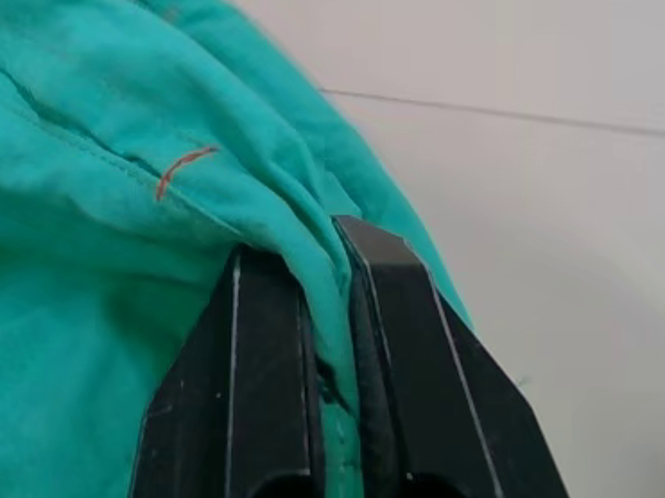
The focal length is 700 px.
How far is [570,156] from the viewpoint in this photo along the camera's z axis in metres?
0.208

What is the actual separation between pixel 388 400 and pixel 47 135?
0.065 m

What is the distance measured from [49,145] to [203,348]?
4.7 centimetres

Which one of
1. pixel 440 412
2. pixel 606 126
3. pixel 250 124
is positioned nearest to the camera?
pixel 440 412

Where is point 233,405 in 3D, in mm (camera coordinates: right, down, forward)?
(-9, 14, 62)

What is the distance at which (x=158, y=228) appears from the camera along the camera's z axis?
8.9cm

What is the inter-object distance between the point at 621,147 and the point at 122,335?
0.516ft

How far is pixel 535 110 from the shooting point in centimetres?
22.6

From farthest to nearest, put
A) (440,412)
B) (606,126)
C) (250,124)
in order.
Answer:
(606,126) → (250,124) → (440,412)

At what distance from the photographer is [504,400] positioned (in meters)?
0.068

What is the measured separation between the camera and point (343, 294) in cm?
7.6

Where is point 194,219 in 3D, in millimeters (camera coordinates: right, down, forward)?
(-16, -4, 83)

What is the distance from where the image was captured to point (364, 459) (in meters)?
0.066

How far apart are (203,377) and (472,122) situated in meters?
0.178

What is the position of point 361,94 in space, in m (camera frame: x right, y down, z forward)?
(0.010, -0.055, 0.247)

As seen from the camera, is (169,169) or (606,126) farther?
(606,126)

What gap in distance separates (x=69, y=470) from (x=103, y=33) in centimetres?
6.4

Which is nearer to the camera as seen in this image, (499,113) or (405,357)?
(405,357)

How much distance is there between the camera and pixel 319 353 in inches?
2.81

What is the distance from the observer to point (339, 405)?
71 millimetres

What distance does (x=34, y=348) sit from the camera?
110 millimetres
